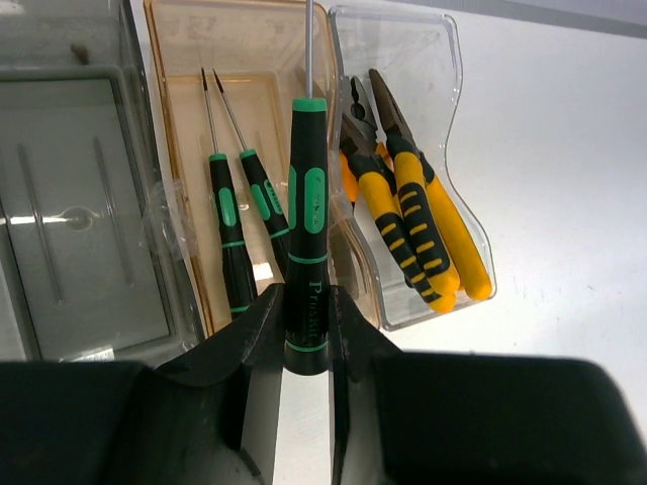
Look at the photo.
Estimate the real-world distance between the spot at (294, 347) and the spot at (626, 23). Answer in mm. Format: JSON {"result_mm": 491}
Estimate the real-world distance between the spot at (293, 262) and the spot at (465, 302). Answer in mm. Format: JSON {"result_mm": 129}
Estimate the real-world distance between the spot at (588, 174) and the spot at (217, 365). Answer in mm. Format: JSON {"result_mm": 413}
